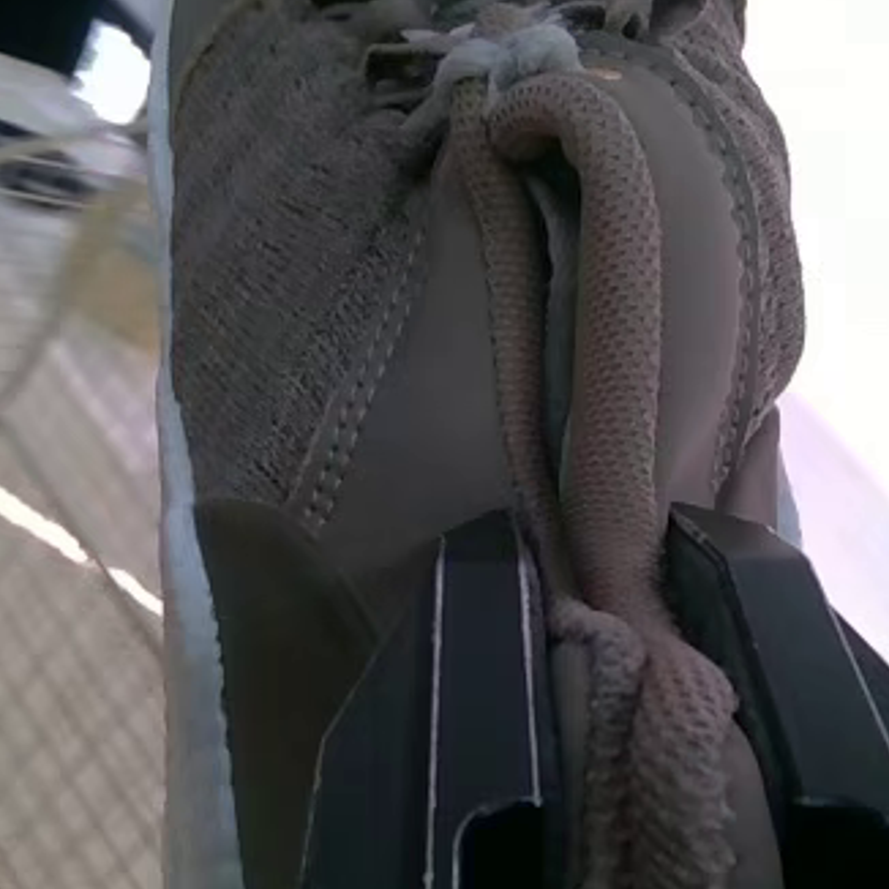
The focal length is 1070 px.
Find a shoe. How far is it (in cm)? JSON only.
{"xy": [470, 156], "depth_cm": 10.4}
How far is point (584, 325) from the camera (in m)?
0.092
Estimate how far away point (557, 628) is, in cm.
8.0
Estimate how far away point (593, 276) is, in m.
0.092
